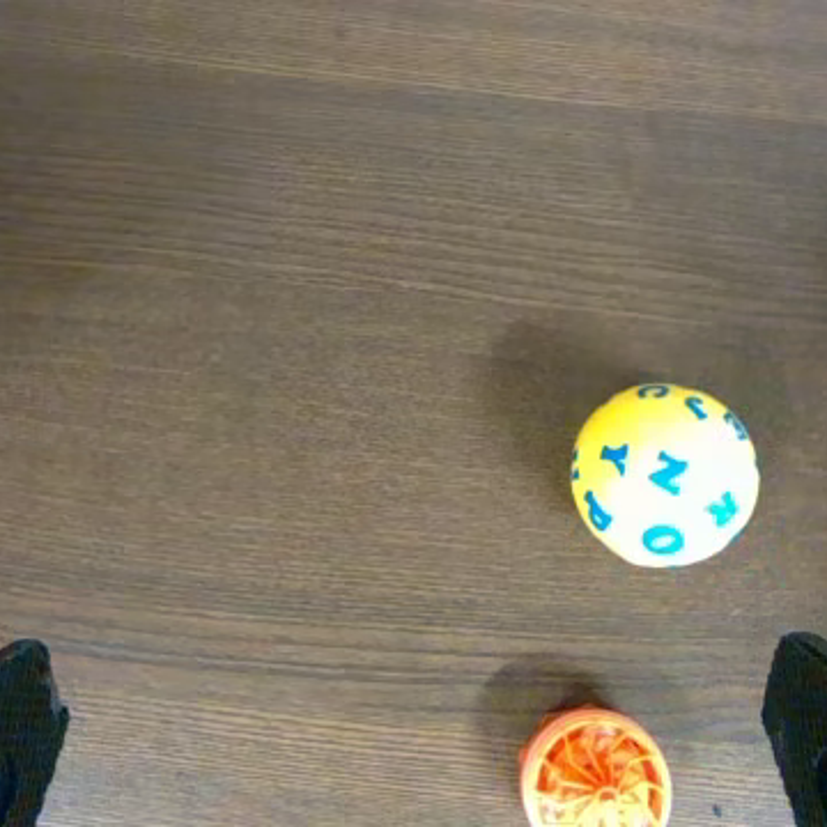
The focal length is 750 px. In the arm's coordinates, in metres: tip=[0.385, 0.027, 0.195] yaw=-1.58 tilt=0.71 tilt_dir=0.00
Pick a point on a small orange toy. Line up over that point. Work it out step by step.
Small orange toy: pixel (593, 768)
Going straight down, the gripper lands at: (420, 633)
Gap right in the picture ≈ 0.060 m
Gap up in the picture ≈ -0.044 m
Picture right, in the arm's axes = (cos(yaw), sin(yaw)) = (cos(-1.58), sin(-1.58)) = (-0.009, -1.000)
Picture up, in the arm's axes = (-sin(yaw), cos(yaw)) = (1.000, -0.009)
Move = gap right × picture right + gap up × picture up = 0.060 × (-0.009, -1.000) + (-0.044) × (1.000, -0.009) = (-0.045, -0.060) m
Target = tip + move = (0.385, 0.027) + (-0.045, -0.060) = (0.340, -0.033) m
Distance to move = √((-0.045)² + (-0.060)²) = 0.075 m
Already lined up (within 0.02 m)? 0.075 ≥ 0.02, so no
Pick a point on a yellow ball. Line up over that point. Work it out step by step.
Yellow ball: pixel (665, 474)
Going straight down, the gripper lands at: (420, 633)
Gap right in the picture ≈ 0.080 m
Gap up in the picture ≈ 0.052 m
Picture right, in the arm's axes = (cos(yaw), sin(yaw)) = (cos(-1.58), sin(-1.58)) = (-0.009, -1.000)
Picture up, in the arm's axes = (-sin(yaw), cos(yaw)) = (1.000, -0.009)
Move = gap right × picture right + gap up × picture up = 0.080 × (-0.009, -1.000) + 0.052 × (1.000, -0.009) = (0.051, -0.080) m
Target = tip + move = (0.385, 0.027) + (0.051, -0.080) = (0.436, -0.053) m
Distance to move = √(0.051² + (-0.080)²) = 0.095 m
Already lined up (within 0.02 m)? 0.095 ≥ 0.02, so no
